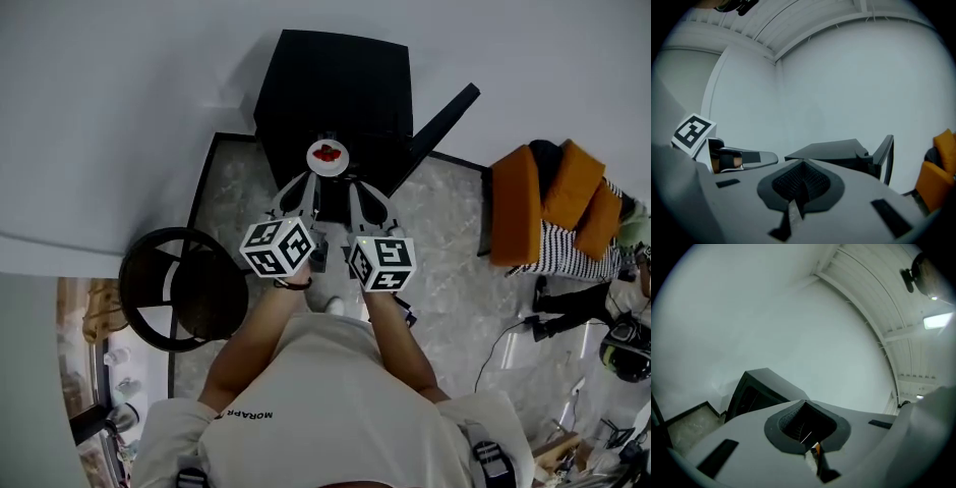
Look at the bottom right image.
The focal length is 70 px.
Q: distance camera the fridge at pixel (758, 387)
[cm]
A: It's roughly 23.2 cm from the lens.
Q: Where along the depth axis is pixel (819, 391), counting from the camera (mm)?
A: It's 911 mm away.
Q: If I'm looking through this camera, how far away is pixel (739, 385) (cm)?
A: Close to 21.0 cm.
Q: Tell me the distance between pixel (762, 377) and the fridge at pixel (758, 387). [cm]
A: The distance is about 7.0 cm.
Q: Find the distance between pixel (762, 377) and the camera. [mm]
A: Depth: 295 mm.
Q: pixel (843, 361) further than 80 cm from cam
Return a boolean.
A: True
